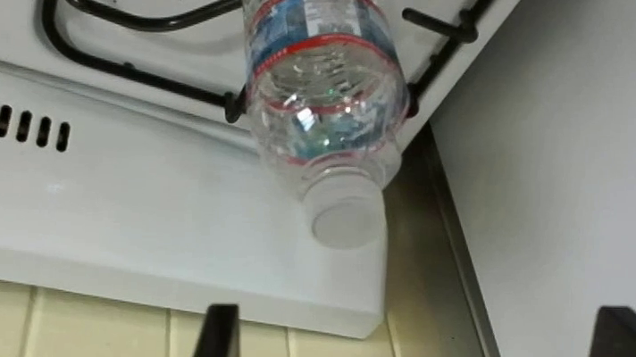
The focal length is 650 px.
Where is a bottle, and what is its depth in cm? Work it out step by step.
Position in the image: (326, 88)
Edge pixels: (247, 95), (404, 82)
Apparent span = √((404 − 247)² + (95 − 82)²) = 158 px
True span ≈ 6.0 cm
Distance = focal length × true span / apparent span = 650 × 6.0 / 158 = 24.7 cm
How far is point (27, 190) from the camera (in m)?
0.363
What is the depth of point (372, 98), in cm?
23.7
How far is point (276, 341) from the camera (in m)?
0.436
